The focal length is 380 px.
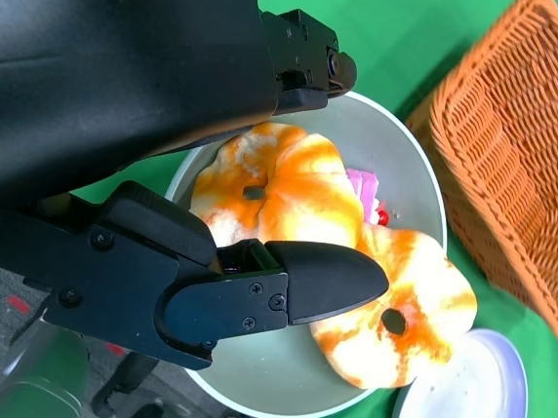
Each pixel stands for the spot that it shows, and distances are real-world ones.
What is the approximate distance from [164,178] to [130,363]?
2.463 feet

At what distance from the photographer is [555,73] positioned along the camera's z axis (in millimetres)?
356

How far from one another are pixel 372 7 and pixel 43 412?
0.476 meters

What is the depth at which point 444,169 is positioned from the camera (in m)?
0.314

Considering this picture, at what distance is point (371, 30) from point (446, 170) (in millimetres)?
143

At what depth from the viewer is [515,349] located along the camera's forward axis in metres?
0.406

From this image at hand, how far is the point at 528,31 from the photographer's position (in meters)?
0.341

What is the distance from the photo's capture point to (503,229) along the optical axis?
0.303m

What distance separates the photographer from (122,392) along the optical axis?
2.754 feet

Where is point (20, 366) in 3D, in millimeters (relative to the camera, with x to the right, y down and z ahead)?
(-271, 166, 395)

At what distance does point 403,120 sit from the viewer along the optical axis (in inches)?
14.20

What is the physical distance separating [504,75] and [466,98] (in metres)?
0.044

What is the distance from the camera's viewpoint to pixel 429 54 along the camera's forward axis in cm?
37.0

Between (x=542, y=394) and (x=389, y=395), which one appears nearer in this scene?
(x=389, y=395)

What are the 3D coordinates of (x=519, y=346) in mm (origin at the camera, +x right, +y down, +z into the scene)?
(288, 165, 442)

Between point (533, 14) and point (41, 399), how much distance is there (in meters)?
0.569

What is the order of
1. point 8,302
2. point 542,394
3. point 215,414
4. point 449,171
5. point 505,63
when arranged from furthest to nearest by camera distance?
point 215,414 → point 8,302 → point 542,394 → point 505,63 → point 449,171

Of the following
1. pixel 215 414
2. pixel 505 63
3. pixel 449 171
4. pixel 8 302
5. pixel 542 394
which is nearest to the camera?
pixel 449 171

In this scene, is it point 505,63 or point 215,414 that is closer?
point 505,63

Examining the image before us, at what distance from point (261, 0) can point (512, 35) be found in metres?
0.235

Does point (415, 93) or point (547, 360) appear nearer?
point (415, 93)

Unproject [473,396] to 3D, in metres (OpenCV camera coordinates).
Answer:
(0.212, 0.204, 0.402)

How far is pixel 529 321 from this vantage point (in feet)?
1.460
